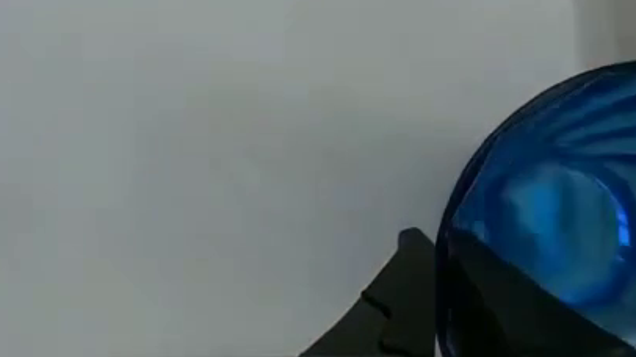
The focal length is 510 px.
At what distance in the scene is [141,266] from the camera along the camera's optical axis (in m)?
0.20

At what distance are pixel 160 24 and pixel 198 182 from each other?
5.8 cm

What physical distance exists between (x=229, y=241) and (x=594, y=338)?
0.494 feet

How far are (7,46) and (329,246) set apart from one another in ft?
0.44

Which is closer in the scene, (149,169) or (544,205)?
(544,205)

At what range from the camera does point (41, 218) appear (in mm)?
196

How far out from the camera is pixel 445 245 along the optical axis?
95 millimetres

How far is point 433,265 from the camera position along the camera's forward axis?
8.6cm

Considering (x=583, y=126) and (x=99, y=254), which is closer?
(x=583, y=126)

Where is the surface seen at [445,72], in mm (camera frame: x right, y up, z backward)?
(48, 40, -185)

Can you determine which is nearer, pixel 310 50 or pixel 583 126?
pixel 583 126

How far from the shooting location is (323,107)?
188mm

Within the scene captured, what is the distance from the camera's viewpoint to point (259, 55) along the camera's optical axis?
7.43 inches

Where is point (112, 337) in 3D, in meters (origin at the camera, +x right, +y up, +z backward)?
(-0.073, -0.057, -0.197)

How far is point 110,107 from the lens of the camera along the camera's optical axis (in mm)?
193

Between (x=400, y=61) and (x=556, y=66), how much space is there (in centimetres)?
6.2

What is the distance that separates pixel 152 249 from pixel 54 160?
47 mm

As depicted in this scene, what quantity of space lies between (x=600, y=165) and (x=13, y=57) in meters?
0.20

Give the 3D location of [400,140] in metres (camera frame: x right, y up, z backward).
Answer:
(0.031, 0.014, -0.188)

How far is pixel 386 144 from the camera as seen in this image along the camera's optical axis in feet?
0.62

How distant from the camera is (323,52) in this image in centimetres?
18.7
